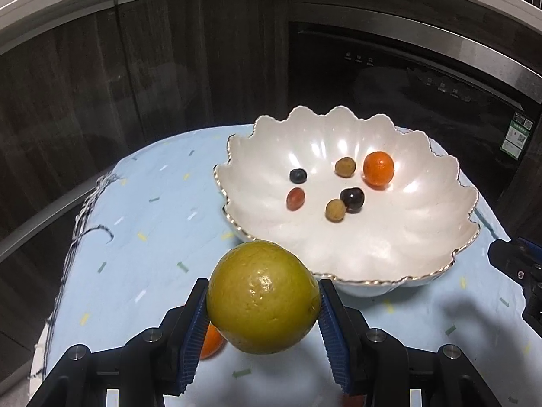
[request] A shout from the camera bounces off each object. Which of the yellow-green fruit at <262, 297> or the orange fruit at <378, 166> sends its echo back quicker?
[reply] the yellow-green fruit
[request] To get the white scalloped bowl at <409, 230> out of the picture by the longest sideways route, do I slide it left or right?
[reply] left
[request] If you removed whichever of the orange fruit at <378, 166> or the yellow-green fruit at <262, 297> is further left in the image, which would remain?
[reply] the orange fruit
[request] Would rotating the camera to the left push the orange fruit at <378, 166> further from the centre of view?
[reply] yes
[request] If x were measured leftward from the right edge, which of the white scalloped bowl at <409, 230> and the image centre would have the higher x, the centre or the object?
[reply] the centre
